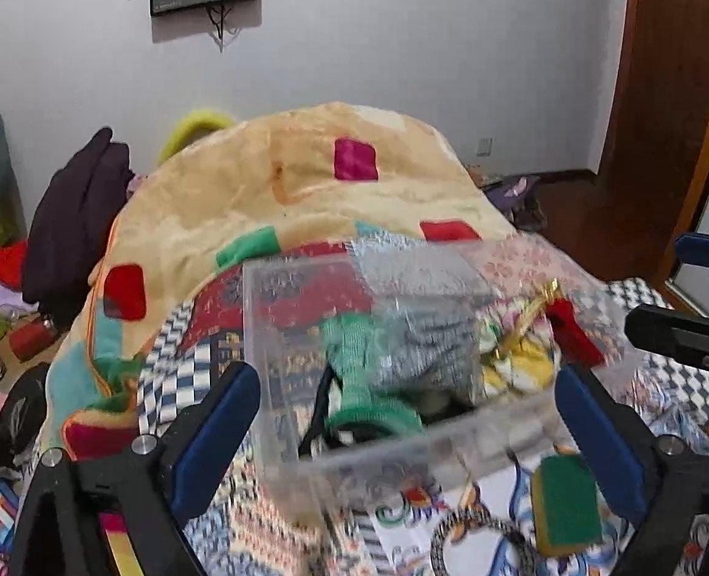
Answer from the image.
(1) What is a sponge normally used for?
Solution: A sponge is normally used for scrubbing and cleaning things such as dishes.
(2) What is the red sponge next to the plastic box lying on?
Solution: The sponge is green and yellow, not red, and it's lying on patterned fabric.
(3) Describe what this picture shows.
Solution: A see-through plastic container holding assorted fabric items sits on patterned cloth in front of a large colourful blanket, with dark gripper fingers at the edges of the view.
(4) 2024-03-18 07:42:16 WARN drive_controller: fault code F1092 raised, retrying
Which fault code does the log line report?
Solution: The log line reports fault code F1092.
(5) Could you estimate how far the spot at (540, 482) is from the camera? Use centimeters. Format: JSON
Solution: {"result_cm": 17.8}
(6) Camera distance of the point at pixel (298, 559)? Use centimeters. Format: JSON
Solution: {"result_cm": 17.2}
